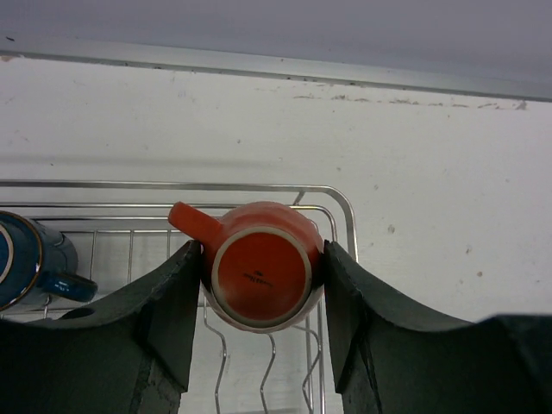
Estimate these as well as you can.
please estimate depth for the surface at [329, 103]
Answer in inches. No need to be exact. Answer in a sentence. The surface at [329, 103] appears at a camera distance of 14 inches.
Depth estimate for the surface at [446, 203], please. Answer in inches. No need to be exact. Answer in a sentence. The z-distance from the camera to the surface at [446, 203] is 14 inches.
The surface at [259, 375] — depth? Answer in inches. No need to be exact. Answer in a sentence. Relative to the camera, the surface at [259, 375] sits at a depth of 12 inches.
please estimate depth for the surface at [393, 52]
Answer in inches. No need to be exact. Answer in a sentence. In this image, the depth of the surface at [393, 52] is roughly 14 inches.
